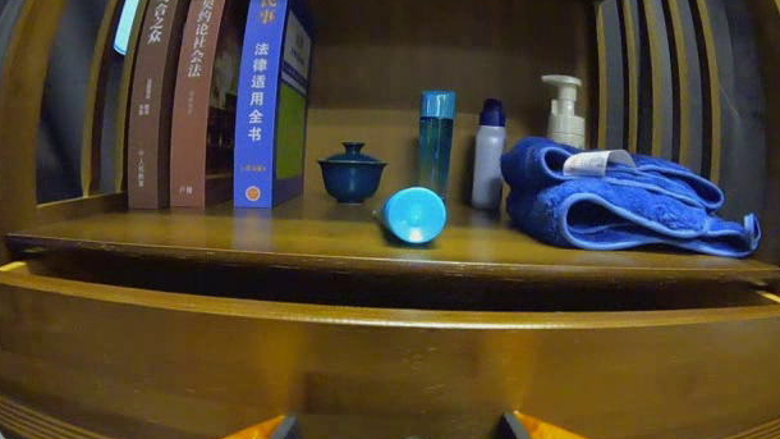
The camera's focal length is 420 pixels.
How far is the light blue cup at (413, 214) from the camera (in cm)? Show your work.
True size ≈ 3.6 cm
Opposite edges: (384, 203), (444, 227)
Size in the image = √((444 − 384)² + (227 − 203)²) = 65 px
Distance = focal length × true size ÷ size in the image = 420 × 3.6 ÷ 65 = 23.3 cm
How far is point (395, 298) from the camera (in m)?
0.204
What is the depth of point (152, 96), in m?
0.306
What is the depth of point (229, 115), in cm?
38.1
